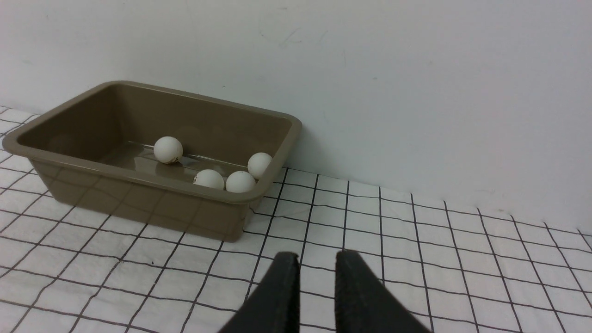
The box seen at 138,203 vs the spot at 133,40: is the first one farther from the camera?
No.

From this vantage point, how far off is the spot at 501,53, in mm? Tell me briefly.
The spot at 501,53 is at a depth of 516 mm.

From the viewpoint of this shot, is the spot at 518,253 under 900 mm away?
Yes.

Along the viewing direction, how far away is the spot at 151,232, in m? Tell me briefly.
Seen from the camera, the spot at 151,232 lies at a depth of 0.502 m.

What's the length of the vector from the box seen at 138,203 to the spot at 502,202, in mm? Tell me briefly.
The Euclidean distance from the box seen at 138,203 to the spot at 502,202 measures 498 mm.

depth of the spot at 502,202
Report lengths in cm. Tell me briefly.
The spot at 502,202 sits 61.8 cm from the camera.

